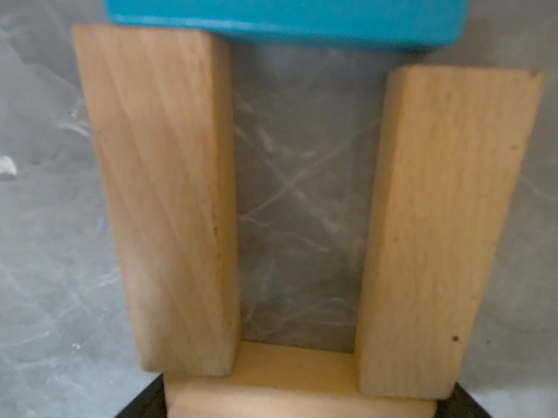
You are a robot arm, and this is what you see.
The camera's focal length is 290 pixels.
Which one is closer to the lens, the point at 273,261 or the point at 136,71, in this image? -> point at 136,71
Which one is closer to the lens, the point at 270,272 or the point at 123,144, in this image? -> point at 123,144
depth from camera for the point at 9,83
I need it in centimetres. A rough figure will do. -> 7
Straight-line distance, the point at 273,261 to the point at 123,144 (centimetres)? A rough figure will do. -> 4
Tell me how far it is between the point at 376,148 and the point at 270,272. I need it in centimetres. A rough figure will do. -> 4
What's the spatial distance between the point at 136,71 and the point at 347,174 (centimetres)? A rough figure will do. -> 5
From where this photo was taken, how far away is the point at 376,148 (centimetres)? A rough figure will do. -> 7
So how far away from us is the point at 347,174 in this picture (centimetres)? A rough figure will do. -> 7
